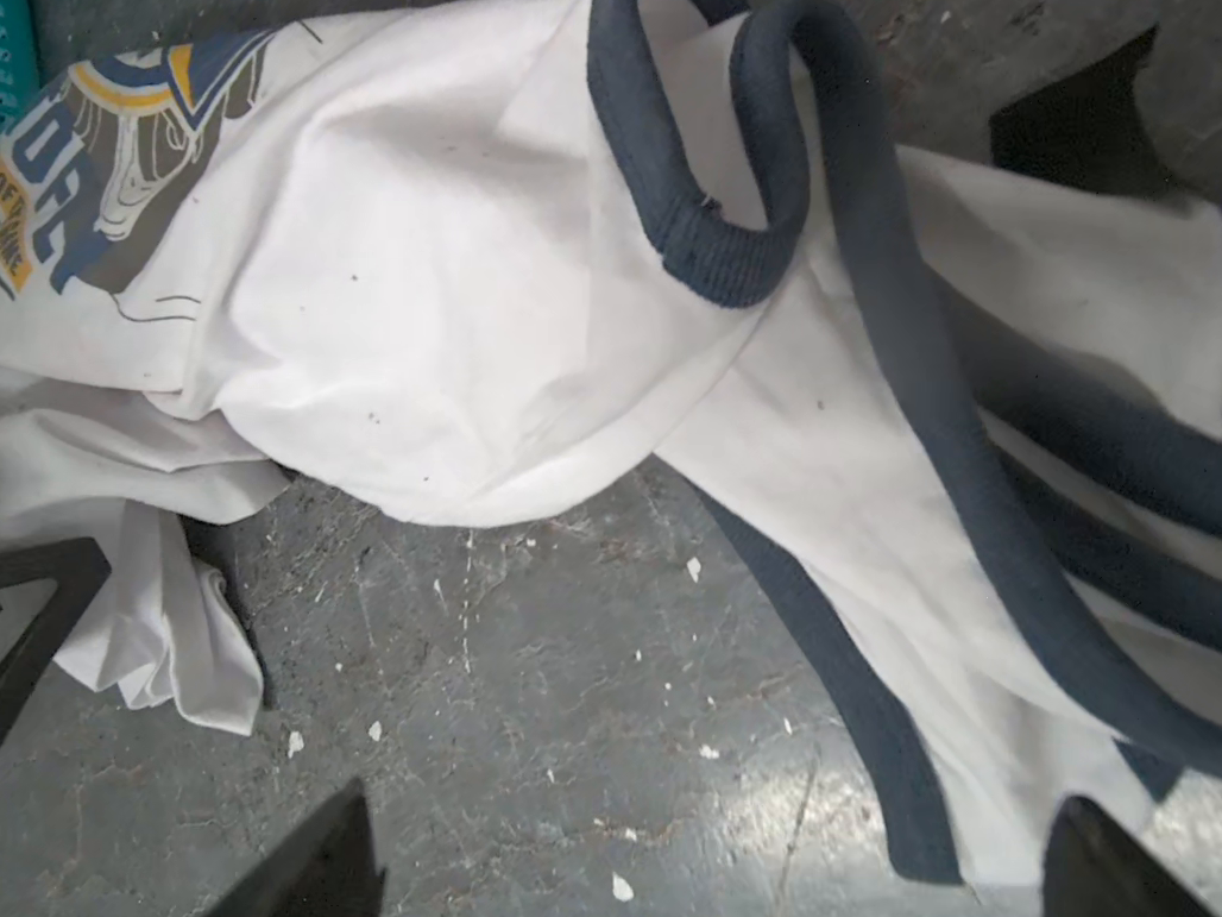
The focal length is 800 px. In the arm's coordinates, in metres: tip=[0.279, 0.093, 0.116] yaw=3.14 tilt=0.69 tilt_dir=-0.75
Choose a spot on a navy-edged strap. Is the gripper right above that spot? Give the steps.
Navy-edged strap: at (728, 261)
Spot straight below the gripper: (905, 631)
Error right in the picture: about -0.023 m
Error up in the picture: about 0.068 m
Picture right, in the arm's axes = (cos(yaw), sin(yaw)) = (cos(3.14), sin(3.14)) = (-1.000, 0.002)
Picture up, in the arm's axes = (-sin(yaw), cos(yaw)) = (-0.002, -1.000)
Move = error right * picture right + error up * picture up = -0.023 * (-1.000, 0.002) + 0.068 * (-0.002, -1.000) = (0.023, -0.068) m
New position = tip + move = (0.279, 0.093) + (0.023, -0.068) = (0.302, 0.025) m
Length of the move = sqrt(0.023^2 + (-0.068)^2) = 0.072 m
Lined up (within 0.02 m)? 0.072 >= 0.02, so no
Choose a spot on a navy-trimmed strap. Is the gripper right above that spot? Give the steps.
Navy-trimmed strap: at (918, 826)
Spot straight below the gripper: (905, 631)
Error right in the picture: about -0.003 m
Error up in the picture: about -0.048 m
Picture right, in the arm's axes = (cos(yaw), sin(yaw)) = (cos(3.14), sin(3.14)) = (-1.000, 0.002)
Picture up, in the arm's axes = (-sin(yaw), cos(yaw)) = (-0.002, -1.000)
Move = error right * picture right + error up * picture up = -0.003 * (-1.000, 0.002) + (-0.048) * (-0.002, -1.000) = (0.003, 0.048) m
New position = tip + move = (0.279, 0.093) + (0.003, 0.048) = (0.282, 0.141) m
Length of the move = sqrt(0.003^2 + 0.048^2) = 0.048 m
Lined up (within 0.02 m)? 0.048 >= 0.02, so no
